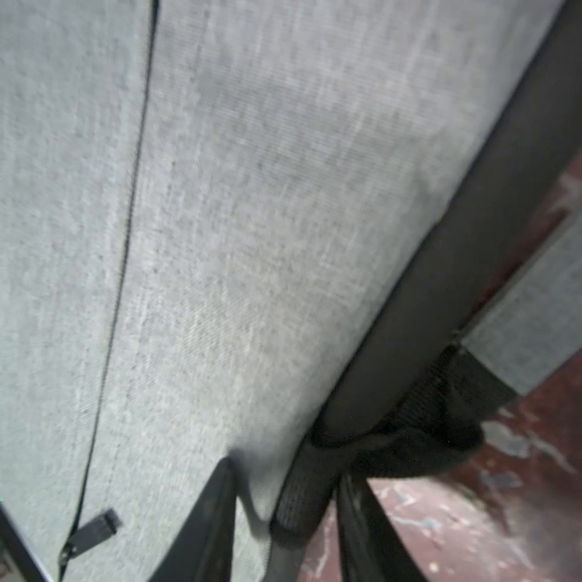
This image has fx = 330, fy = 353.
Query: You're looking through the wrist camera. How would you move to aim straight at the black webbing strap at (397, 425)?
Result: right 0.030 meters, up 0.016 meters
